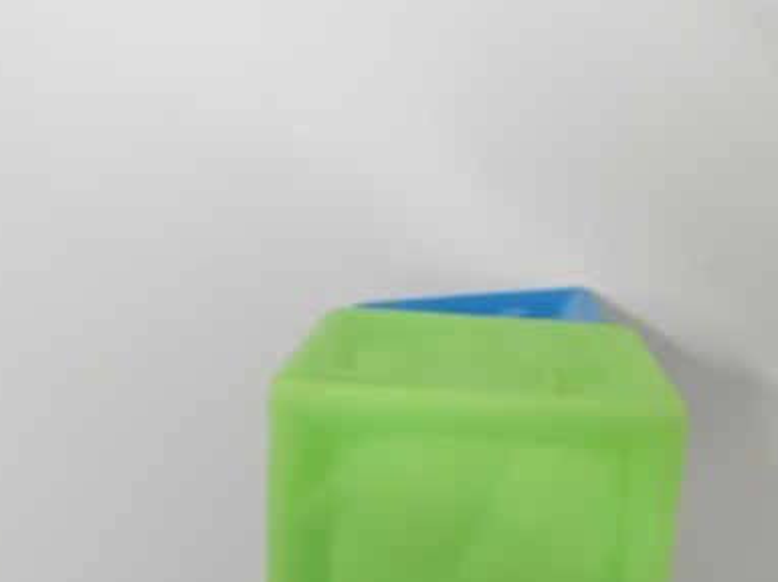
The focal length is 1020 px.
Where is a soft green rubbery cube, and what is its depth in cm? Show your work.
Location: (475, 471)
Opposite edges: (270, 529), (672, 550)
Size in pixels = √((672 - 270)² + (550 - 529)²) = 403 px
Physical size ≈ 5.4 cm
Depth = focal length × physical size / size in pixels = 1020 × 5.4 / 403 = 13.7 cm
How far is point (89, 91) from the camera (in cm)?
20.8
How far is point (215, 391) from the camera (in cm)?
22.7
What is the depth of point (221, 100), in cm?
20.9
